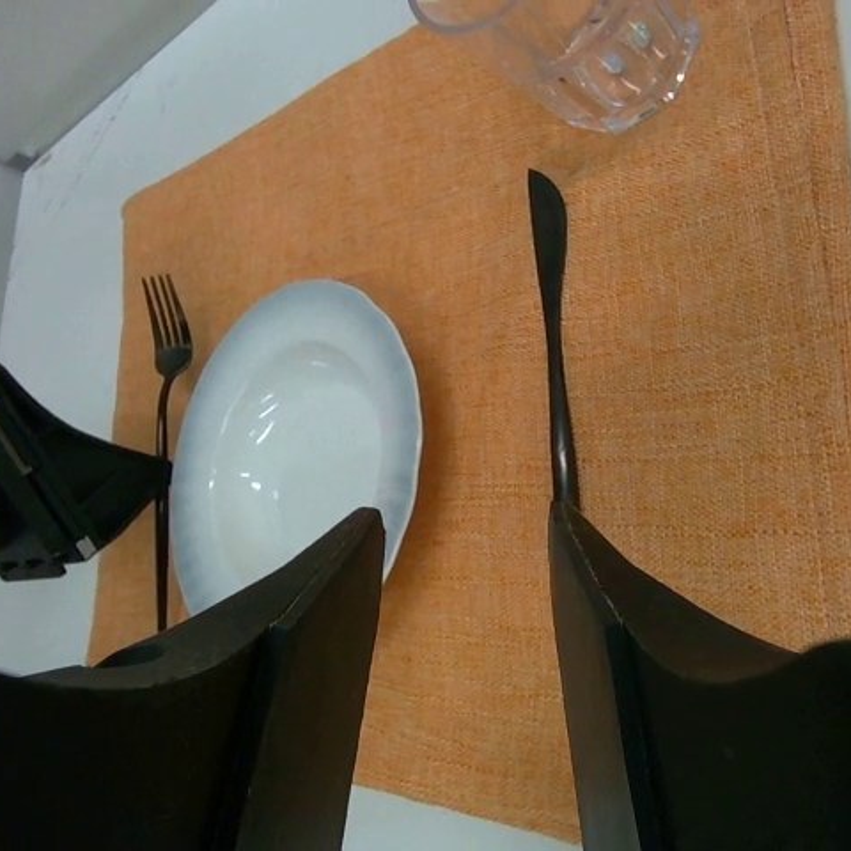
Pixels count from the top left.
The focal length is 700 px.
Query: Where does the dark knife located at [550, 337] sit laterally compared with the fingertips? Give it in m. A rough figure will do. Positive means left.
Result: -0.03
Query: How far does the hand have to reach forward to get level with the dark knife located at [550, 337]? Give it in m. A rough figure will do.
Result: 0.13
